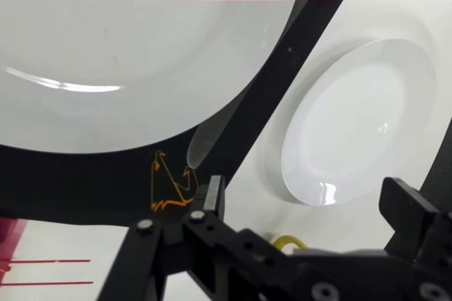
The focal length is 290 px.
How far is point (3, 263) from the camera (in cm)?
22.2
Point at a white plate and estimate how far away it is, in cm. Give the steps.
Location: (361, 116)
Edges: (300, 200), (418, 45)
Size in the image = √((418 - 300)² + (200 - 45)²) = 195 px
True size ≈ 18.7 cm
Distance = focal length × true size / size in the image = 290 × 18.7 / 195 = 27.8 cm
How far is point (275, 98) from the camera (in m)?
0.246
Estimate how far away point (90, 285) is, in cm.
28.0
